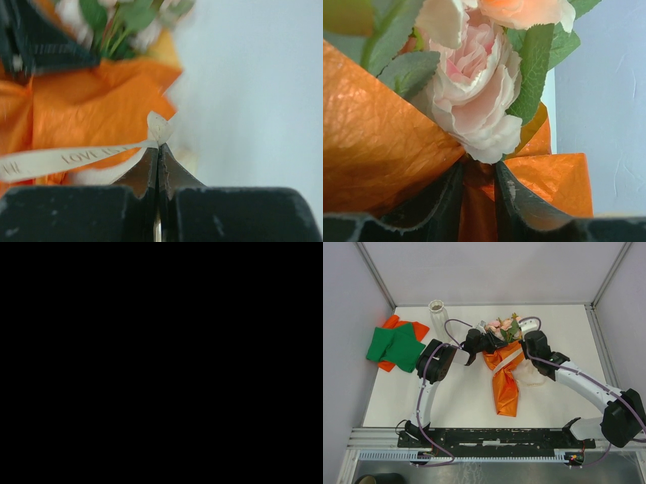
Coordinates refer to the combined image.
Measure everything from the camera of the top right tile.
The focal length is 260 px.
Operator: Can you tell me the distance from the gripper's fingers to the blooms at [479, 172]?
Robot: ~16 mm
